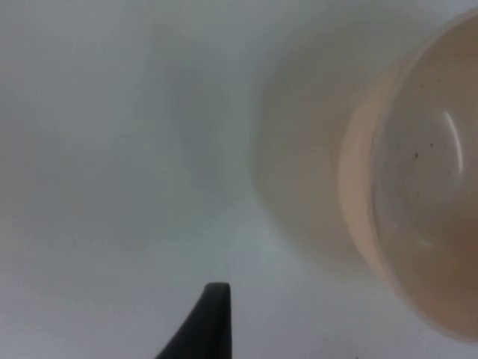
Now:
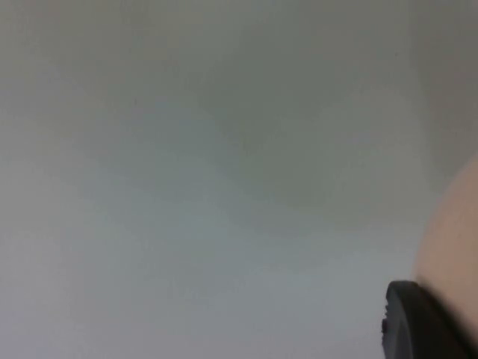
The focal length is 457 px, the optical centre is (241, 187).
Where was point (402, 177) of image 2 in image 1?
[205, 154]
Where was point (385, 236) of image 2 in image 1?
[208, 220]
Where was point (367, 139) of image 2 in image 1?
[155, 123]
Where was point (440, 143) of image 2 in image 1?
[230, 112]
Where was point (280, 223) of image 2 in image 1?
[88, 236]
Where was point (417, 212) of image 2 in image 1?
[233, 186]
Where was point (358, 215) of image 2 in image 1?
[173, 205]
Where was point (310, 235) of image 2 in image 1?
[127, 241]
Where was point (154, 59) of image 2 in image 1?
out of view
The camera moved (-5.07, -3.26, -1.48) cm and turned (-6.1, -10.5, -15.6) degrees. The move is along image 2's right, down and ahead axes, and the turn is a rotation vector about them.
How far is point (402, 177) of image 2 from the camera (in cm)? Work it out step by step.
Same point in image 1: (205, 154)
Lens distortion: small
Corrected for the turn = (205, 154) rotated by (6.1, 10.5, 15.6) degrees = (305, 108)
Shift in x = 305 - 402 = -97 px
Pixels from centre = 305 - 241 = 64 px
Depth = (focal length * move right - pixels from centre * move ahead) / shift = (457 * (-5.07) - 64 * (-1.48)) / (-97) = (-2316.99 - (-94.72)) / (-97) = -2222.27 / (-97) = 22.9 cm
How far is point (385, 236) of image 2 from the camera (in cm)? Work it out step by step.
Same point in image 1: (208, 220)
Lens distortion: small
Corrected for the turn = (208, 220) rotated by (6.1, 10.5, 15.6) degrees = (290, 173)
Shift in x = 290 - 385 = -95 px
Pixels from centre = 290 - 241 = 49 px
Depth = (focal length * move right - pixels from centre * move ahead) / shift = (457 * (-5.07) - 49 * (-1.48)) / (-95) = (-2316.99 - (-72.52)) / (-95) = -2244.47 / (-95) = 23.6 cm
